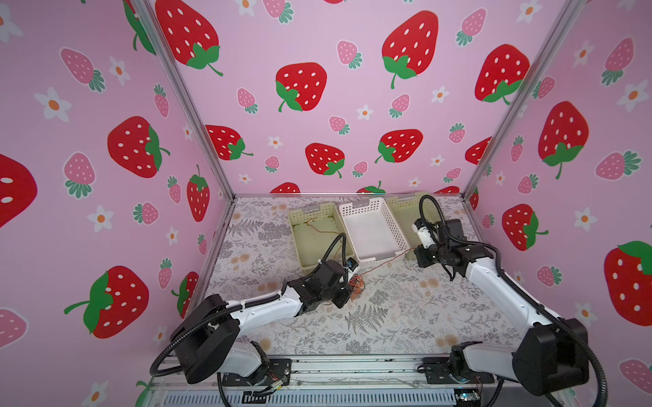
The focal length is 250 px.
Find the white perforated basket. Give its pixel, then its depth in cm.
(371, 233), 106.6 cm
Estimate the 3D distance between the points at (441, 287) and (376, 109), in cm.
72.3
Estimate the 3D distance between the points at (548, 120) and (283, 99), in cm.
89.1
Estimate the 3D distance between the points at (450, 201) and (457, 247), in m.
0.641
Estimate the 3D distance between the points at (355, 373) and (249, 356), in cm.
34.4
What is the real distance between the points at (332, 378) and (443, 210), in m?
0.861
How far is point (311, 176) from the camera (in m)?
1.177
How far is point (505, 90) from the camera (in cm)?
89.1
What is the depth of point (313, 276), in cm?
67.2
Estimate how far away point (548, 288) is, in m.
0.785
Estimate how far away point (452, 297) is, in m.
0.905
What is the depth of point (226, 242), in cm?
106.3
